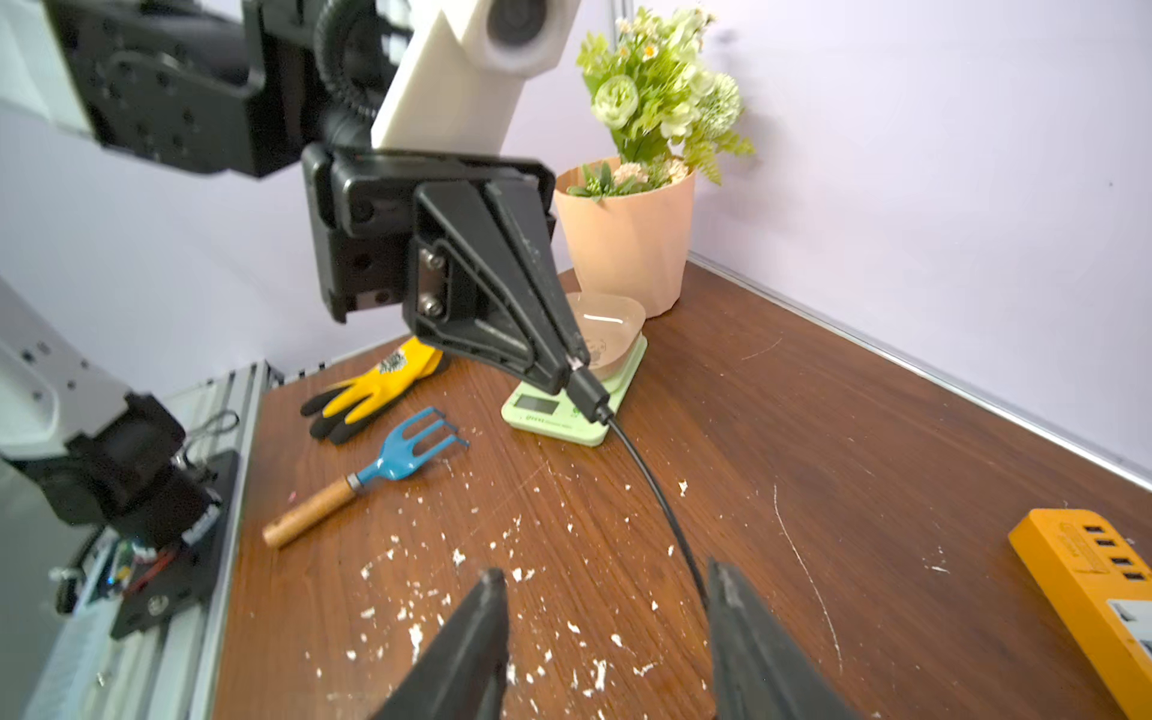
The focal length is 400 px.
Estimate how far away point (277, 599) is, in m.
0.360
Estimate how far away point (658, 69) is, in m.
0.469
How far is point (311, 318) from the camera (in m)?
0.672
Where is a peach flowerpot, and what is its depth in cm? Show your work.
Location: (630, 236)
Edges: (567, 240), (689, 245)
Size in the image = √((689 − 567)² + (245 − 240)²) = 122 px
Real size ≈ 17.0 cm
Distance from the camera = focal length × real size / size in the image = 400 × 17.0 / 122 = 55.7 cm
